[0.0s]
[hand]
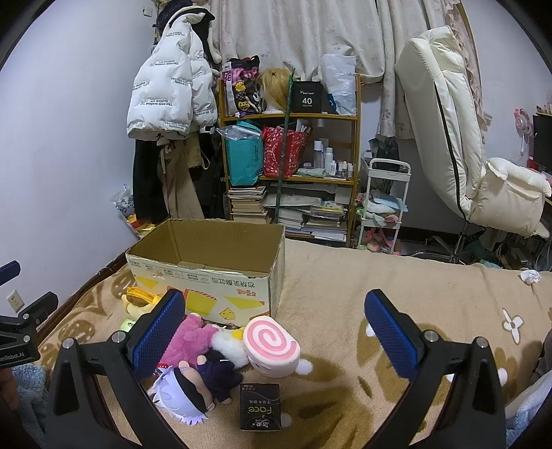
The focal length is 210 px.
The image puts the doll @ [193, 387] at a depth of one hundred seventy-nine millimetres.
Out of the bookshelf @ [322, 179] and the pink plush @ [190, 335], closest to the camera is the pink plush.
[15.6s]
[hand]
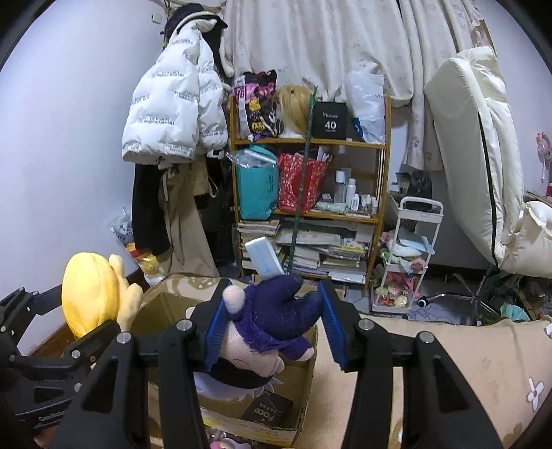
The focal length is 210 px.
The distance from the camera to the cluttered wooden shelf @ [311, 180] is eight hundred seventy-two millimetres.
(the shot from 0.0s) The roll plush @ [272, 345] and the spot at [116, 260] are one thousand two hundred seventy-four millimetres apart.
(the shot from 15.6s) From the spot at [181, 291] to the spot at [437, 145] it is one thousand one hundred ninety-seven millimetres.
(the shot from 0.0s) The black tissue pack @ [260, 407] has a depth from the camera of one hundred seventy-eight millimetres.
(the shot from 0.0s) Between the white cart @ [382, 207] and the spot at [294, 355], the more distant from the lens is the white cart @ [382, 207].
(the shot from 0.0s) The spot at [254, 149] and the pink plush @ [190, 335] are nine hundred three millimetres apart.
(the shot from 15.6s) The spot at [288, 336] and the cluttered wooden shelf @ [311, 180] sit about eight hundred thirty-four millimetres from each other.
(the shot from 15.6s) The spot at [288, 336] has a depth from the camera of ninety-two millimetres.
